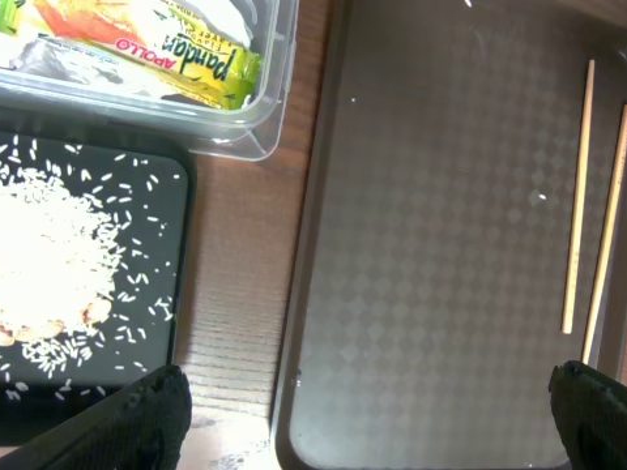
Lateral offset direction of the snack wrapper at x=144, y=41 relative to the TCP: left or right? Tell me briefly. Should be left.
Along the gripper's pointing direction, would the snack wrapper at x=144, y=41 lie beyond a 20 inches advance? no
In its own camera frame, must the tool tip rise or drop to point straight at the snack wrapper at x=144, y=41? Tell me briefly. Move the hand up.
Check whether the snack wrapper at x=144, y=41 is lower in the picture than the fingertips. No.
